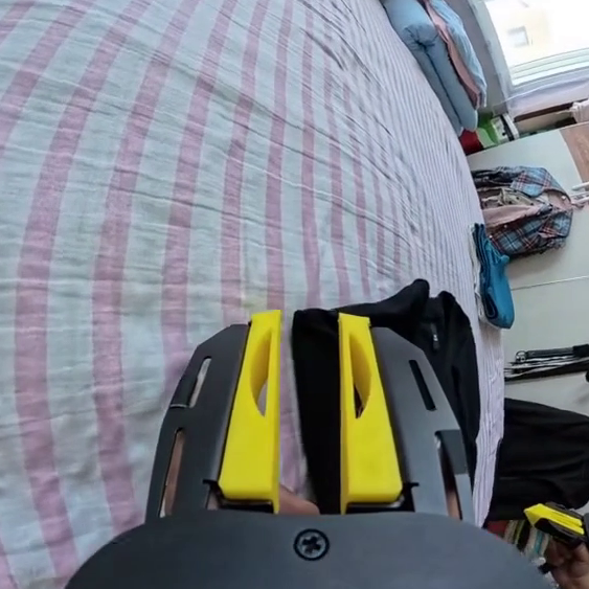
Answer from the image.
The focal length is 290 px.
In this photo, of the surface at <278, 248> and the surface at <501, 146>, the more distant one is the surface at <501, 146>.
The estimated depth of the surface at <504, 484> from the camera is 128.8cm.
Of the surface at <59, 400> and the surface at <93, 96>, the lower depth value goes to the surface at <59, 400>.
